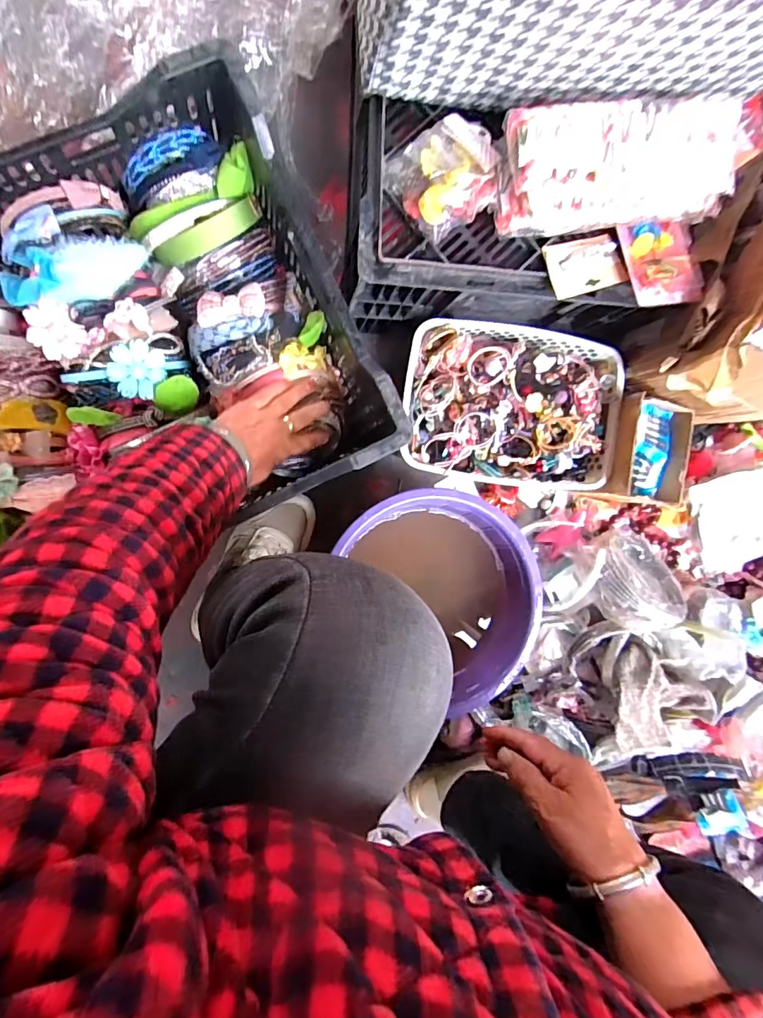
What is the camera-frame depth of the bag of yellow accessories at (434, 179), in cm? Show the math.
Edges: (397, 204), (490, 134)
True size across the line of sight ≈ 11.8 cm
Size in pixels = sqrt((490 - 397)^2 + (204 - 134)^2) = 116 px
Focal length ≈ 470 px
Distance = focal length * true size / size in pixels = 470 * 11.8 / 116 = 47.8 cm
